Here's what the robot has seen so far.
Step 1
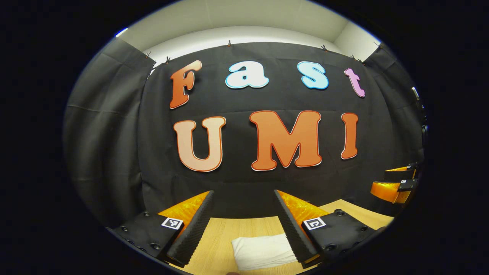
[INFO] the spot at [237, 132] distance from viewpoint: 57.1 cm.
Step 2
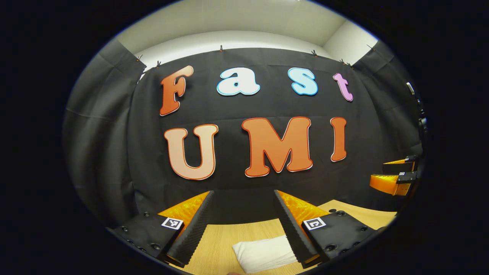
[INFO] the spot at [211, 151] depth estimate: 57.9 cm.
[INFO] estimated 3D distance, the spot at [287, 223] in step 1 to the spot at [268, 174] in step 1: 48.4 cm.
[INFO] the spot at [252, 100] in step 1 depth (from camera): 56.0 cm.
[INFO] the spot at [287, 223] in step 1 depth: 8.0 cm.
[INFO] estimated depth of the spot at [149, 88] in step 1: 62.8 cm.
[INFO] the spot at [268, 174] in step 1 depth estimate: 54.7 cm.
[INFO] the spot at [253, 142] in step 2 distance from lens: 55.3 cm.
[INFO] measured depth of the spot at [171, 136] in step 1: 65.9 cm.
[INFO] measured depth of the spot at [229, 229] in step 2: 54.7 cm.
